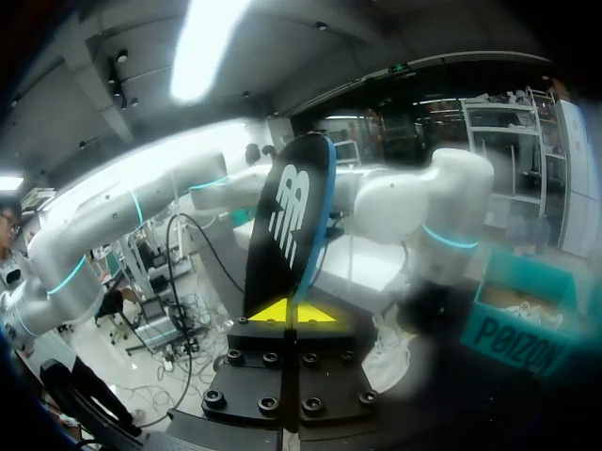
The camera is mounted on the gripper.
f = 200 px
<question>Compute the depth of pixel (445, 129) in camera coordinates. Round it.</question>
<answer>2.5 metres</answer>
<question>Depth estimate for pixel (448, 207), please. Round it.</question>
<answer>0.2 metres</answer>
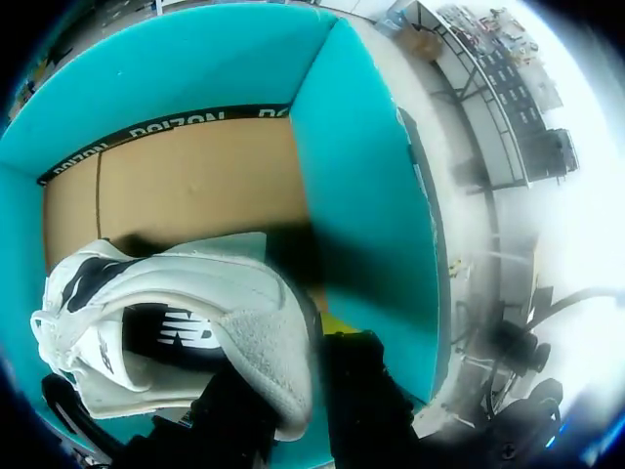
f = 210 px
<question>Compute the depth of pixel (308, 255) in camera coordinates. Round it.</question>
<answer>0.2 metres</answer>
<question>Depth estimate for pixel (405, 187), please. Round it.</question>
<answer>0.1 metres</answer>
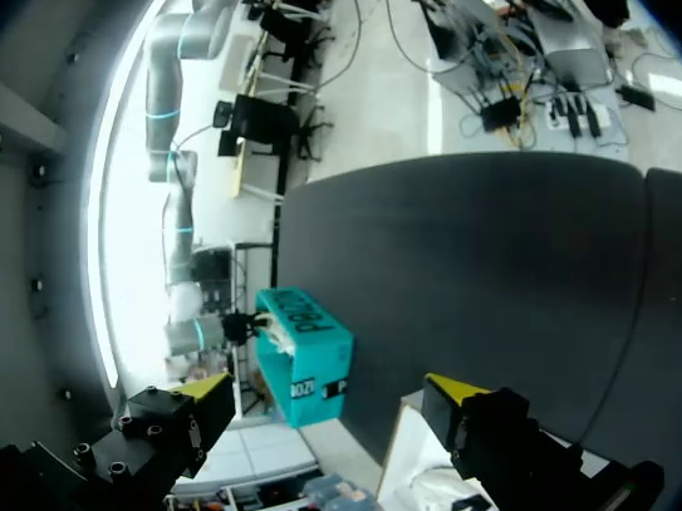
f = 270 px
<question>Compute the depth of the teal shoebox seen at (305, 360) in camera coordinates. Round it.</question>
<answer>0.6 metres</answer>
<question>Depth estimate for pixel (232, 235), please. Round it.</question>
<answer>3.1 metres</answer>
